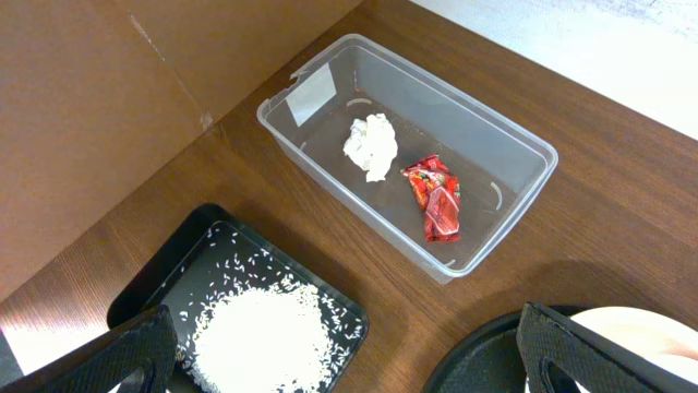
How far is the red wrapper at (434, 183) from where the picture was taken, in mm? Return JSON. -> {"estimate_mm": 449}
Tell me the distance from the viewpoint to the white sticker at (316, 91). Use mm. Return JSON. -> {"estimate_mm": 501}
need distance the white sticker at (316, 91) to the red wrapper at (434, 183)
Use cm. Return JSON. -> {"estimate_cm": 21.0}
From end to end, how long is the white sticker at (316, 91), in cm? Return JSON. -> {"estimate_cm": 8.0}
